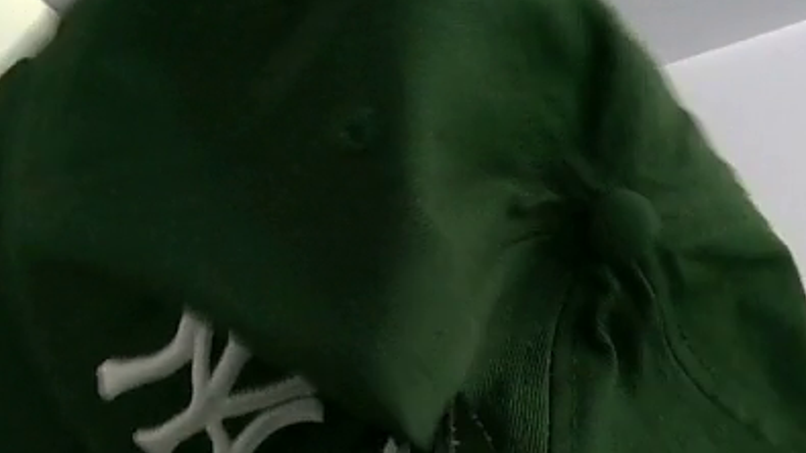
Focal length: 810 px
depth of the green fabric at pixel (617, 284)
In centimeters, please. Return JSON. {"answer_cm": 17.4}
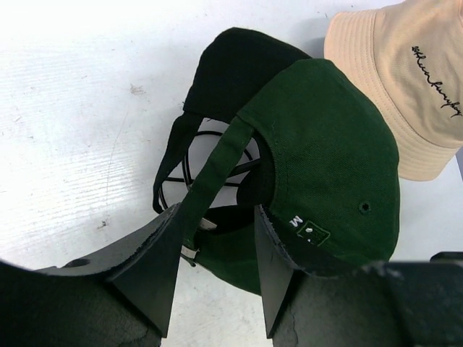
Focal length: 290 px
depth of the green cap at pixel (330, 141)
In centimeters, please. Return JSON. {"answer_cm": 15.6}
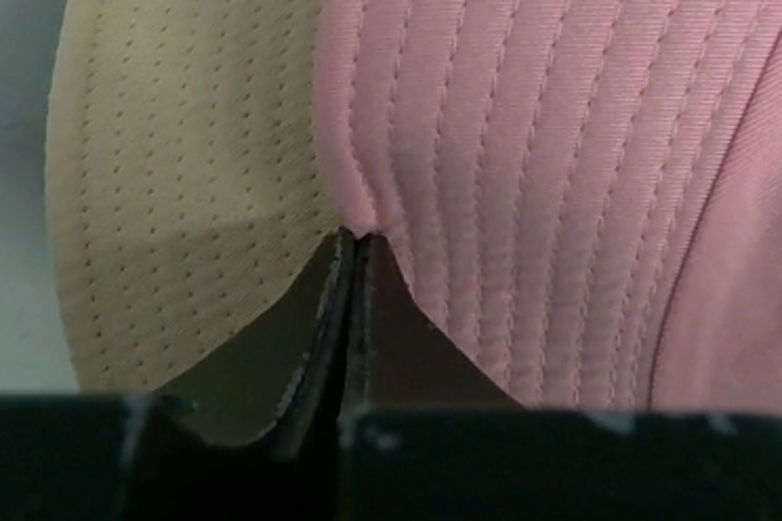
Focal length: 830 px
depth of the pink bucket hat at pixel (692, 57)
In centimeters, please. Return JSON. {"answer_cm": 12.9}
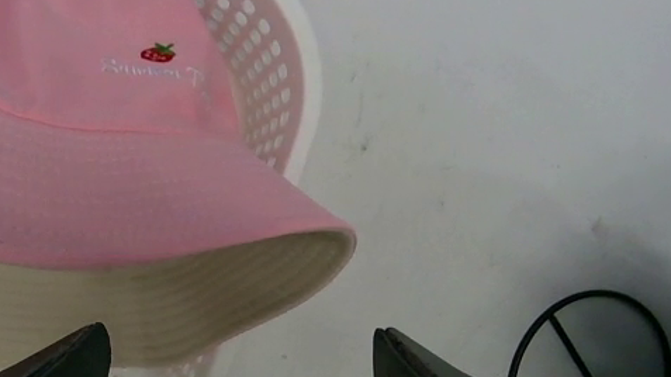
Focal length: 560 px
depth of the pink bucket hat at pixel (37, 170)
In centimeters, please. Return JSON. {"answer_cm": 17.4}
